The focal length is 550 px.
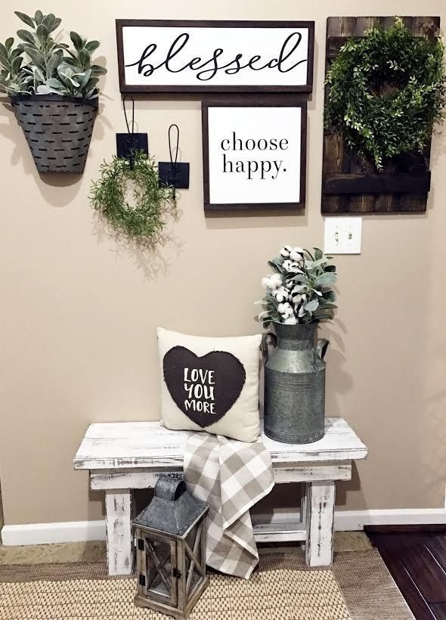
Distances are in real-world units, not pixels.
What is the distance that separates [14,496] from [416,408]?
145 cm

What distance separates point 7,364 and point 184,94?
3.43 feet

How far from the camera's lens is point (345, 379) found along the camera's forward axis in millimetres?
1930

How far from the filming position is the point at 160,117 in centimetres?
172

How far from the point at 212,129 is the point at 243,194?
0.73 ft

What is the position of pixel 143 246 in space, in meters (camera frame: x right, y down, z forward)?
(-0.26, -0.21, 1.79)

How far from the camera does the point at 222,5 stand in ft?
5.47

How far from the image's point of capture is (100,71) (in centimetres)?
163

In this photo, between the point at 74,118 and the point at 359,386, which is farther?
the point at 359,386

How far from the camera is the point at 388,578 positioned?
177cm

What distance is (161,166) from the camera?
174 cm

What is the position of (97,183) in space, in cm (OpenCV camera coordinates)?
(-39, -40, 174)

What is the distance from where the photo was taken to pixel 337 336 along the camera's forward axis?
74.7 inches

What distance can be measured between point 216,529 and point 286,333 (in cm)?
64

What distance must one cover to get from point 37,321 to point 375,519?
1394mm

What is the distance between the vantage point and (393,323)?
1901 mm

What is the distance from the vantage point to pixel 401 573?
5.93 feet

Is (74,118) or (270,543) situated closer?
(74,118)

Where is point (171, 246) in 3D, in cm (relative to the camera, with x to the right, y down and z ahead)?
(-17, -21, 180)

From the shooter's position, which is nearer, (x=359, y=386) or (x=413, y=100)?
(x=413, y=100)

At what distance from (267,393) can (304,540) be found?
53 cm
